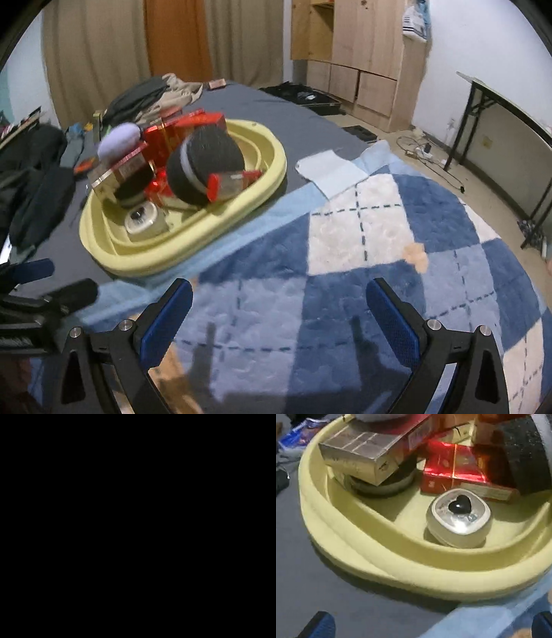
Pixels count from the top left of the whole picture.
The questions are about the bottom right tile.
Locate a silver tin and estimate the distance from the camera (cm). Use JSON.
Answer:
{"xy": [460, 516], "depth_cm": 15.6}

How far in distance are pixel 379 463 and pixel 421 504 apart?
0.071 meters

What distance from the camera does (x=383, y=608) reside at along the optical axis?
0.152 metres

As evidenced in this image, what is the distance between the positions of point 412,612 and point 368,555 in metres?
0.051

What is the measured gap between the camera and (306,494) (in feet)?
0.530

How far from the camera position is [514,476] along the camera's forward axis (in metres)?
0.165

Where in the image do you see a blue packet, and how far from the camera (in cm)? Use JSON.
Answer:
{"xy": [302, 431], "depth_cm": 25.5}

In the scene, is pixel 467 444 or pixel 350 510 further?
pixel 467 444

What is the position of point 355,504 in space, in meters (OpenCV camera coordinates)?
(-0.042, -0.016, 0.165)

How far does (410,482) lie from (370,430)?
0.074 m

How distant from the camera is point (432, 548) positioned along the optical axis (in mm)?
145

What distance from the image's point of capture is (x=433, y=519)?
0.161 meters

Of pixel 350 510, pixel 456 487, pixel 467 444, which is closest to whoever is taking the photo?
pixel 350 510

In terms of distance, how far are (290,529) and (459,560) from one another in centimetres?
14.4

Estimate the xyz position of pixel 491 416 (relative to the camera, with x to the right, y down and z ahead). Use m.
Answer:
(0.066, -0.099, 0.184)

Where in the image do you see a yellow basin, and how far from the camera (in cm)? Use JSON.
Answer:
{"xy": [435, 578], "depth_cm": 12.9}

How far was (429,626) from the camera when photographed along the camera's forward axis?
0.146m

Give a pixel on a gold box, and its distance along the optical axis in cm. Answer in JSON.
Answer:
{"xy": [358, 453], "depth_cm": 13.6}

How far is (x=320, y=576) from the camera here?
0.534 feet

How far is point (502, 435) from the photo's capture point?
16.0cm

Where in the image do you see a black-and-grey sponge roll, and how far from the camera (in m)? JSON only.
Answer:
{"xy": [533, 453], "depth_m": 0.151}

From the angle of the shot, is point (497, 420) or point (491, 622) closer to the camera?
point (491, 622)
